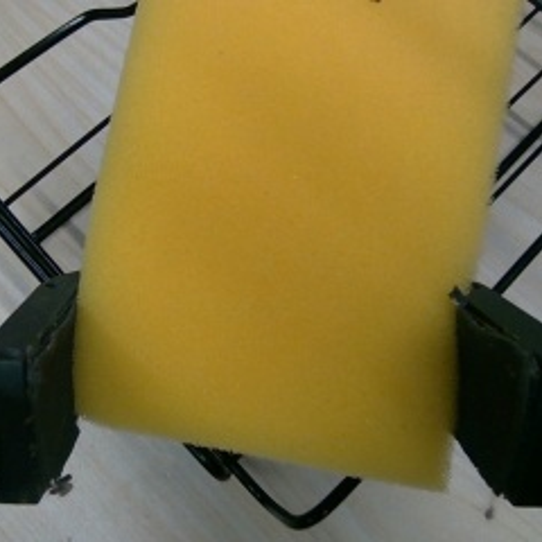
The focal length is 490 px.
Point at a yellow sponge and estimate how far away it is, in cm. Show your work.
Location: (296, 177)
Opposite edges: (101, 185), (478, 245)
Span in pixels = √((478 - 101)² + (245 - 185)²) = 382 px
Physical span ≈ 6.9 cm
Depth = focal length · physical span / span in pixels = 490 · 6.9 / 382 = 8.9 cm
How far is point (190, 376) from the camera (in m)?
0.09
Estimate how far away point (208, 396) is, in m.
0.09
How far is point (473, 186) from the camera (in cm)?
8.8
